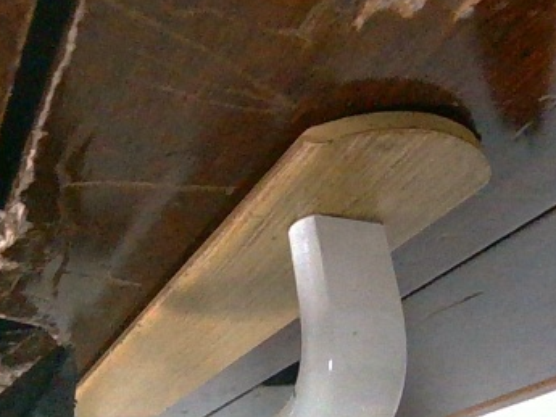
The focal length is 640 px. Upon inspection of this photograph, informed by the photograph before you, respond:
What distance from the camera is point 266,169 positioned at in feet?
0.272

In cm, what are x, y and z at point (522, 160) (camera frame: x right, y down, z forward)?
(3.4, -0.7, 9.1)

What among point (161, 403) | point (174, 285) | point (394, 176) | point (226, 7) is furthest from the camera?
point (161, 403)

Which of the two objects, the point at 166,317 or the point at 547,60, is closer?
the point at 547,60

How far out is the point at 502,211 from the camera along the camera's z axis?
0.104m

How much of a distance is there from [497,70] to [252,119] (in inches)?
1.11

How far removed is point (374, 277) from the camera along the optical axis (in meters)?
0.088

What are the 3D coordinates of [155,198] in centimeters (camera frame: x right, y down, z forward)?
(-1.7, -0.1, 8.6)

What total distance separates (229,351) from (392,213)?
6.2 cm

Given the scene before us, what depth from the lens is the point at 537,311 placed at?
0.503 feet

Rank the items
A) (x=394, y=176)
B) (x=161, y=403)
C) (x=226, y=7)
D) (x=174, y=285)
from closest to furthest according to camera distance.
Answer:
1. (x=226, y=7)
2. (x=394, y=176)
3. (x=174, y=285)
4. (x=161, y=403)

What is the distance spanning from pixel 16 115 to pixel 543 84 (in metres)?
0.061

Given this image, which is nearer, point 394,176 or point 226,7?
point 226,7

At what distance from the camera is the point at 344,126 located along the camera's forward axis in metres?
0.075

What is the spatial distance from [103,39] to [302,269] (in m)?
0.041

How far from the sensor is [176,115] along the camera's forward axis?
72 millimetres

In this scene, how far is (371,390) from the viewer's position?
83 millimetres

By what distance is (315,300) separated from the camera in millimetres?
84

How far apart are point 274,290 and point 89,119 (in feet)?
0.166

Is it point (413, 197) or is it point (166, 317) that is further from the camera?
point (166, 317)

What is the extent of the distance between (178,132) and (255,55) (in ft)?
0.048

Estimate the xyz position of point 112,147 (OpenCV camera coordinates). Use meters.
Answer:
(-0.020, -0.007, 0.075)

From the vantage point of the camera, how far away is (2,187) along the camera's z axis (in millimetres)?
83
